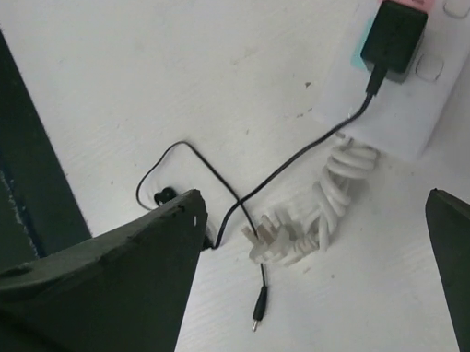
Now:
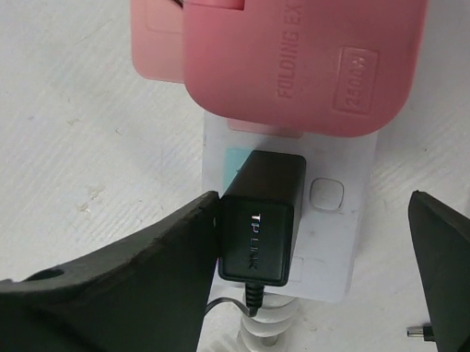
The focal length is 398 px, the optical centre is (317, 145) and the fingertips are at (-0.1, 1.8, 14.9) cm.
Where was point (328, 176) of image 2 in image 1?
[434, 53]
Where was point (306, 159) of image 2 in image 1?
[427, 21]
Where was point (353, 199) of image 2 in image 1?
[448, 75]
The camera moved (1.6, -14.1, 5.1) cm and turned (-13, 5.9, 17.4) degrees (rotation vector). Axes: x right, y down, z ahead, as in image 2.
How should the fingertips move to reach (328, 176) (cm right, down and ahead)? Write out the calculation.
Match in image 1: (434, 53)
Lens distortion: small
Corrected for the turn = (434, 53) rotated by (13, -5.9, -17.4) degrees = (351, -73)
Parallax in y = -73 - 176 = -249 px
Pixels from centre = -73 - 145 = -218 px
Depth = (focal length * move down - pixels from centre * move ahead) / parallax = (398 * (-14.1) - (-218) * 5.1) / (-249) = (-5611.8 - (-1111.8)) / (-249) = -4500 / (-249) = 18.1 cm
Right of the camera = (x - centre x) * depth / focal length = (328 - 317) * 18.1 / 398 = 0.5 cm
Down from the camera = (y - centre y) * depth / focal length = (176 - 145) * 18.1 / 398 = 1.4 cm
From the fingertips = (right, down, depth) - fingertips = (0.5, 1.4, 18.1) - (-0.1, 1.8, 14.9) = (0.6, -0.4, 3.2) cm
Is that point where the fingertips would close? no
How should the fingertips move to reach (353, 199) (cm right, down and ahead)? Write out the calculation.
Match in image 1: (448, 75)
Lens distortion: small
Corrected for the turn = (448, 75) rotated by (13, -5.9, -17.4) degrees = (371, -52)
Parallax in y = -52 - 199 = -251 px
Pixels from centre = -52 - 145 = -197 px
Depth = (focal length * move down - pixels from centre * move ahead) / parallax = (398 * (-14.1) - (-197) * 5.1) / (-251) = (-5611.8 - (-1004.7)) / (-251) = -4607.1 / (-251) = 18.4 cm
Right of the camera = (x - centre x) * depth / focal length = (353 - 317) * 18.4 / 398 = 1.7 cm
Down from the camera = (y - centre y) * depth / focal length = (199 - 145) * 18.4 / 398 = 2.5 cm
From the fingertips = (right, down, depth) - fingertips = (1.7, 2.5, 18.4) - (-0.1, 1.8, 14.9) = (1.8, 0.7, 3.5) cm
Is that point where the fingertips would close? no
